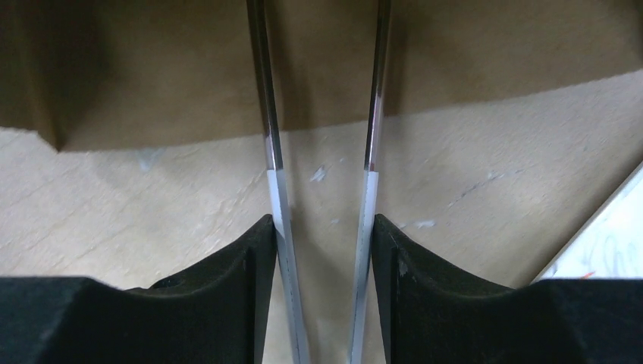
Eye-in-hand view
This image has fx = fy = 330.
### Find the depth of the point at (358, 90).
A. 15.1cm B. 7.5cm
A.

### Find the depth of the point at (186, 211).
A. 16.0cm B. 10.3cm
A.

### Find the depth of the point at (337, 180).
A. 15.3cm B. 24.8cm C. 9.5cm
A.

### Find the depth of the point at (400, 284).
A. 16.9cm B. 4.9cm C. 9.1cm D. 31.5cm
C.

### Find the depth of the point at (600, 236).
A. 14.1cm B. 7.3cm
A.

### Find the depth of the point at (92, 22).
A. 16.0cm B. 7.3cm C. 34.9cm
A.

